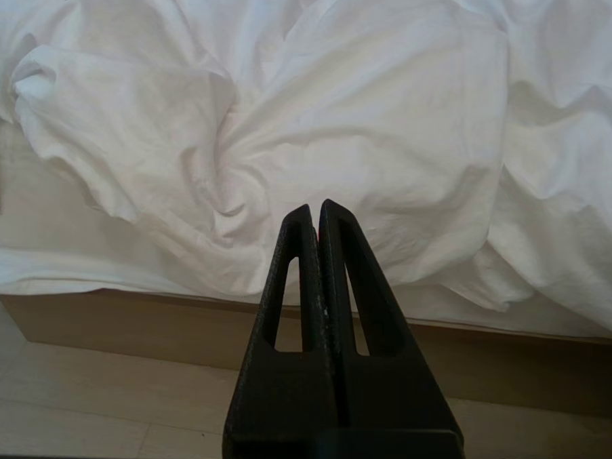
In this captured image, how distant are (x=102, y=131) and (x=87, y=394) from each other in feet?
2.320

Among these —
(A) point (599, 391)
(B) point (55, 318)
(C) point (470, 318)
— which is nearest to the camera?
(C) point (470, 318)

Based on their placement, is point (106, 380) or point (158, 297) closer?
point (158, 297)

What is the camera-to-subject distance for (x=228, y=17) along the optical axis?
1.771 ft

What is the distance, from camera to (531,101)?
0.432m

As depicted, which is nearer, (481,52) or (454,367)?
(481,52)

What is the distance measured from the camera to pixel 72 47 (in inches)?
14.18

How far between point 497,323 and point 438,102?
0.309m

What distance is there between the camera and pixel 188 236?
1.087ft

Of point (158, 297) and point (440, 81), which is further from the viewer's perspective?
point (158, 297)

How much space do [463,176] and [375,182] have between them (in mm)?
83

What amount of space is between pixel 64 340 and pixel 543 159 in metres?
0.897

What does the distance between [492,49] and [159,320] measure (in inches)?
24.72

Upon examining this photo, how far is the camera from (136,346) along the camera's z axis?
2.768ft

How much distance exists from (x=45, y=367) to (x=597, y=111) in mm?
994

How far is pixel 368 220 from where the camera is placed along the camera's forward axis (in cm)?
38.1

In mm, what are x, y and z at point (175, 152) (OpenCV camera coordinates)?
(-96, -57, 322)

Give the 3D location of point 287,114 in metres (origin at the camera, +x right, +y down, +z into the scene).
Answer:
(-0.017, -0.102, 0.398)

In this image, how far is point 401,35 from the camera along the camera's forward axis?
427 millimetres

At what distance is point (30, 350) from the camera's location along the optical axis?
891 mm

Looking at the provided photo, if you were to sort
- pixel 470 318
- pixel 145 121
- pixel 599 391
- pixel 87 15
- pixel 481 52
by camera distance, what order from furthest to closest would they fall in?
pixel 599 391
pixel 470 318
pixel 481 52
pixel 87 15
pixel 145 121

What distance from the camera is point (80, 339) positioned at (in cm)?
85.7

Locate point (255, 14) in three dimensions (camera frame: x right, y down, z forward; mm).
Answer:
(-63, -263, 543)
